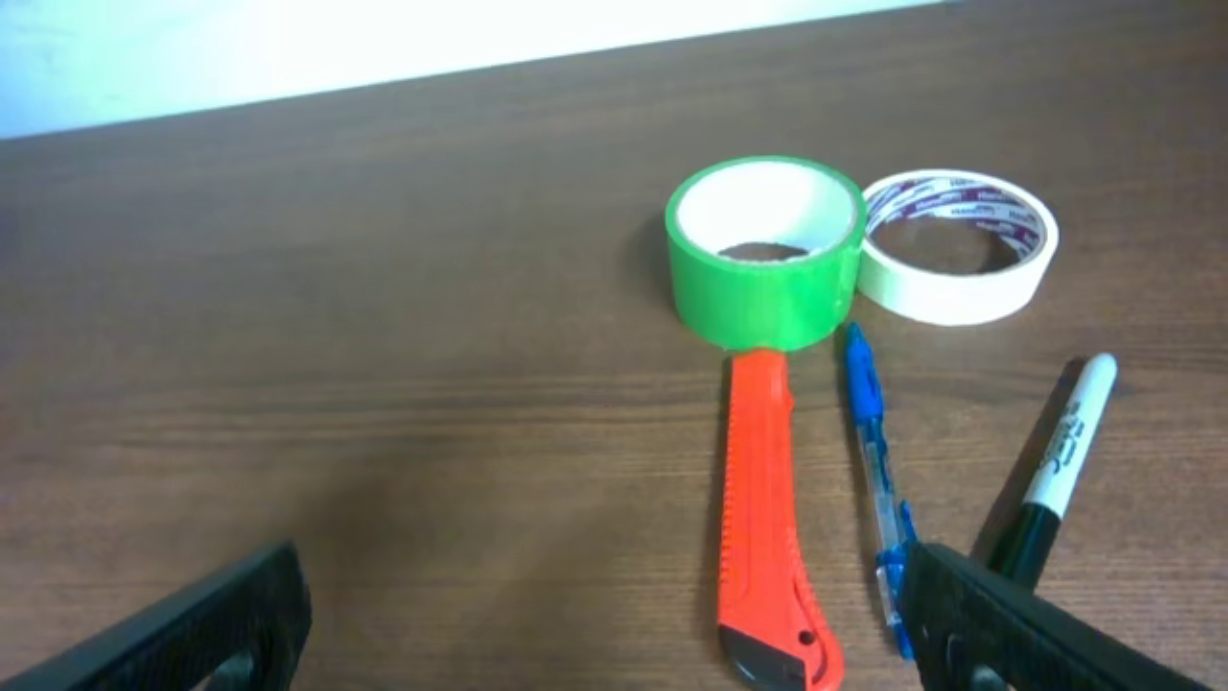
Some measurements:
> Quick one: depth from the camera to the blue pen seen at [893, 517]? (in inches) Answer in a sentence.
From where the picture was taken, the blue pen seen at [893, 517] is about 8.7 in away.
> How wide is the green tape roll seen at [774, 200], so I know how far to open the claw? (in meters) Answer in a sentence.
To grasp the green tape roll seen at [774, 200], the gripper must open about 0.080 m.
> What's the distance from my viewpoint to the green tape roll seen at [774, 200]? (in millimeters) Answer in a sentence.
The green tape roll seen at [774, 200] is at a depth of 321 mm.
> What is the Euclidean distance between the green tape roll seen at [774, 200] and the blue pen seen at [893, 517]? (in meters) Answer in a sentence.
Measured point to point, the green tape roll seen at [774, 200] and the blue pen seen at [893, 517] are 0.169 m apart.
